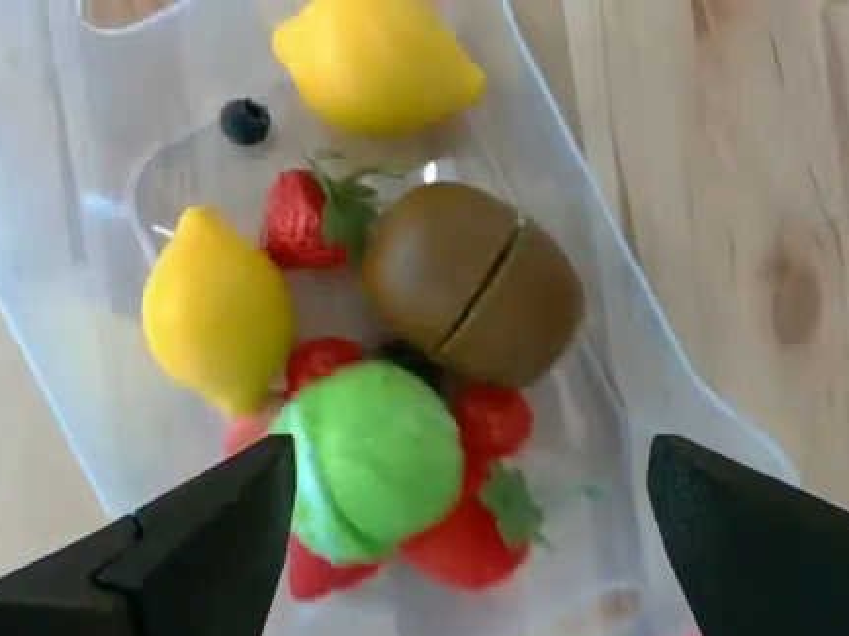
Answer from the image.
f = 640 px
Coming at the red strawberry at [321, 355] from the side nearest the gripper: is that from the left or right in the image? Right
Looking at a see-through print of this image from the printed side, is the red strawberry at [321, 355] to the right or left of the brown fruit at [470, 276]? Left
Suppose the small dark berry at [243, 116] stays put and the brown fruit at [470, 276] gets nudged toward it. Seen from the camera, does the brown fruit at [470, 276] slide right or left? Left
Say the small dark berry at [243, 116] is blown leftward. Does it drift toward the middle or the edge of the image? The edge
If your eyes travel down the frame, which of the brown fruit at [470, 276] or the small dark berry at [243, 116] is the final one they meet? The brown fruit
